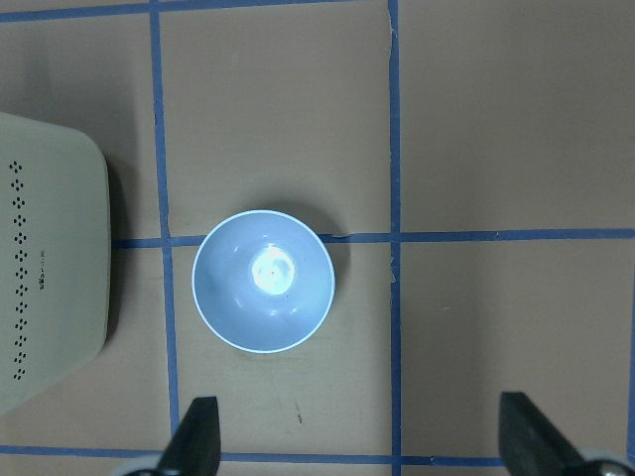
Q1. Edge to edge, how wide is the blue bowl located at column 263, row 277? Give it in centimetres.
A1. 13.4

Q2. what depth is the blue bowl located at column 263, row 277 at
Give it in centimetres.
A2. 47.9

